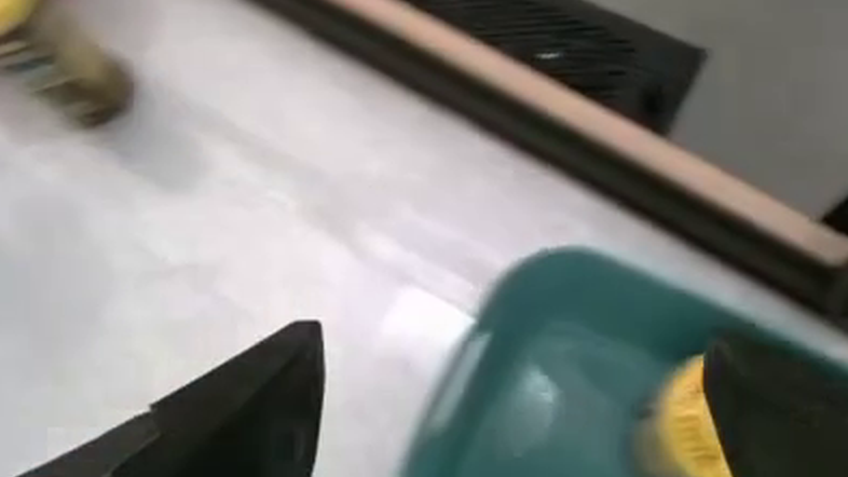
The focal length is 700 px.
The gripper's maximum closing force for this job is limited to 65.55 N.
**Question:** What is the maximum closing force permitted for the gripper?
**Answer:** 65.55 N

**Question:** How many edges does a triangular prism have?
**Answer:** Nine edges.

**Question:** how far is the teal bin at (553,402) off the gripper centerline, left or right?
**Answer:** 38 mm right

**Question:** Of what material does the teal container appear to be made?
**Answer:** Apparently plastic.

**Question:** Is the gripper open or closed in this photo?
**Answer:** It is open.

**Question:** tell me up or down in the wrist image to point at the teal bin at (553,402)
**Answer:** down

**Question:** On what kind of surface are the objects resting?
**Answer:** The objects are resting on a pale, smooth, slightly glossy surface.

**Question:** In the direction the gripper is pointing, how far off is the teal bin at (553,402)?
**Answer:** 199 mm

